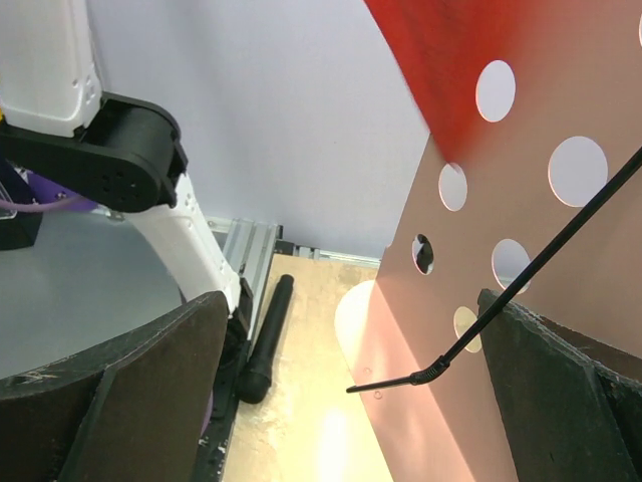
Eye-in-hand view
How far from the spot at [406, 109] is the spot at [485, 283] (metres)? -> 0.559 m
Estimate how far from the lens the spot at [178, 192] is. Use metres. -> 0.437 m
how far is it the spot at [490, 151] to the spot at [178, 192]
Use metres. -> 0.351 m
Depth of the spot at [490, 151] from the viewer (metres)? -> 0.148 m
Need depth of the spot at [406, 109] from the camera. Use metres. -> 0.669 m
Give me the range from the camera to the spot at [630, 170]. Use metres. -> 0.099 m
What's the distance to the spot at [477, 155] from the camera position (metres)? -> 0.155 m
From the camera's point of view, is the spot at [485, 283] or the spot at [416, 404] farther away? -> the spot at [416, 404]
